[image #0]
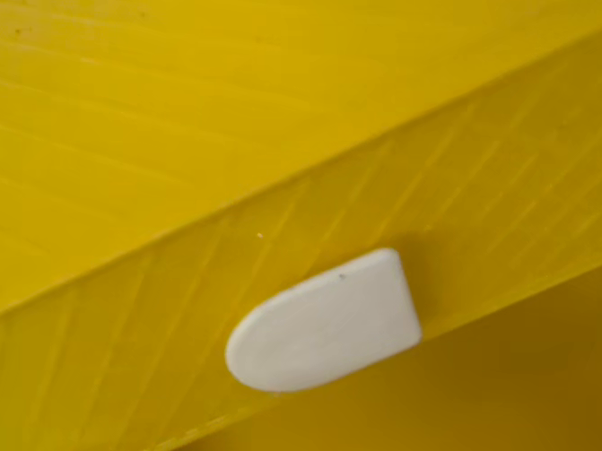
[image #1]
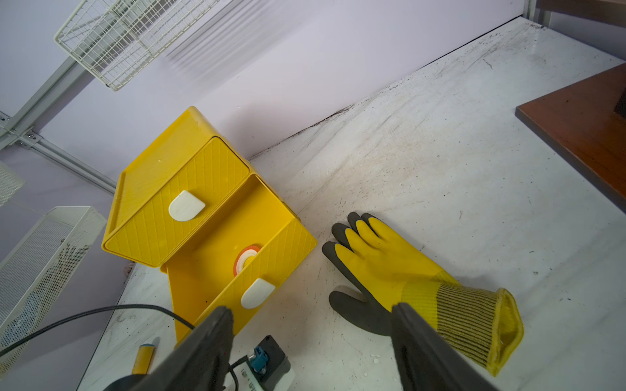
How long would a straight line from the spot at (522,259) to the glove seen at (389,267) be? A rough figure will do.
0.14 m.

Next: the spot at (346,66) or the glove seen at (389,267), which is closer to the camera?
The glove seen at (389,267).

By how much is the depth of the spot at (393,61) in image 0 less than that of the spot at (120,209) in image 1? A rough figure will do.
0.21 m.

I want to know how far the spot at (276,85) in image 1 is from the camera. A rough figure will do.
0.52 m.

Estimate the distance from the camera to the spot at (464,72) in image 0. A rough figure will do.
0.09 m.

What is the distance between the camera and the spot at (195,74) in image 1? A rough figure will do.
0.50 m.

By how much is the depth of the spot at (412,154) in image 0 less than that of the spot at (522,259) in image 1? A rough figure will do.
0.15 m.

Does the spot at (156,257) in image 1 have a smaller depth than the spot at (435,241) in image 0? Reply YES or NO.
NO.

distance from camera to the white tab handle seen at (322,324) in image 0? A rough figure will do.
0.11 m.

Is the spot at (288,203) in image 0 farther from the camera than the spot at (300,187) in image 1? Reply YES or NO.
NO.

